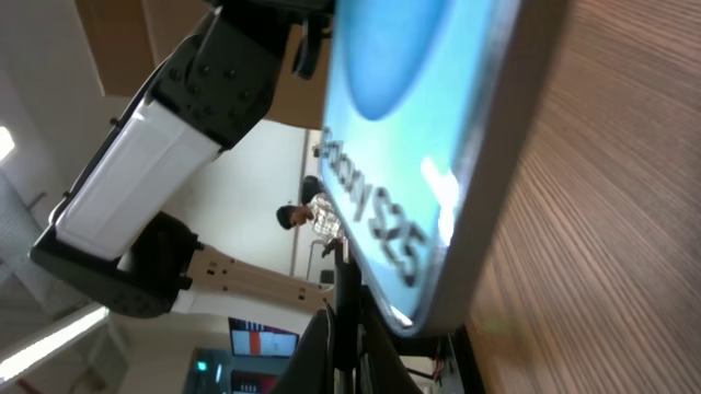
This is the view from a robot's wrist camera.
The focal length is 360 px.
Estimate depth: point (135, 130). (Unit: millimeters) Answer: 232
Which is closer to where the photo was taken from, point (18, 132) or point (346, 186)? Answer: point (346, 186)
How long would a straight line from point (549, 352) to point (102, 203) be? (Unit: millimeters) Answer: 393
I need the actual distance from point (135, 130) to point (607, 312), not the on-screen one. (Unit: millimeters) Answer: 354
Please tell me the depth of point (607, 312) as seen from the camera. (Unit: millimeters) Answer: 257
Which has more distance from the camera: point (76, 300) or point (549, 352)? Answer: point (76, 300)
What's the camera's distance to point (102, 203)? (Unit: millimeters) Answer: 273
